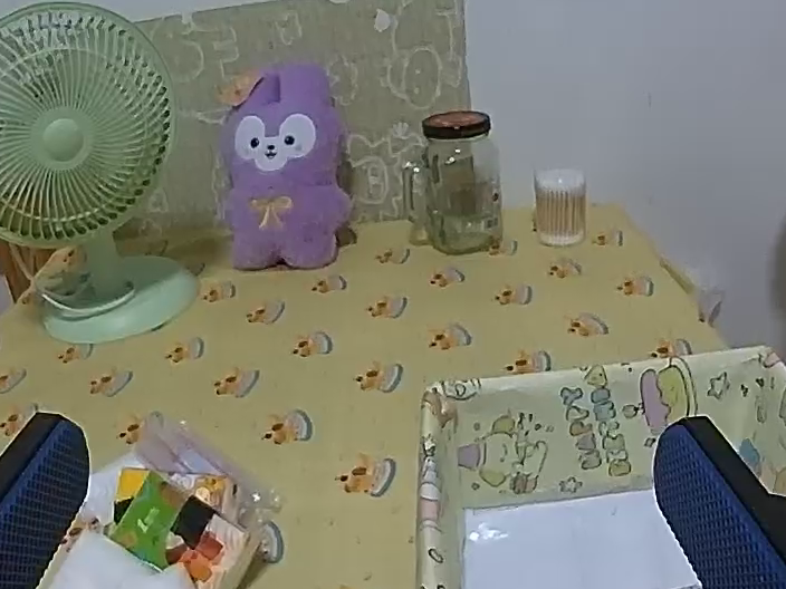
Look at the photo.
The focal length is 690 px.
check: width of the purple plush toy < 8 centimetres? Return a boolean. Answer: false
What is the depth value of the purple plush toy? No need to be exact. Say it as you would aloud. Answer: seventy-three centimetres
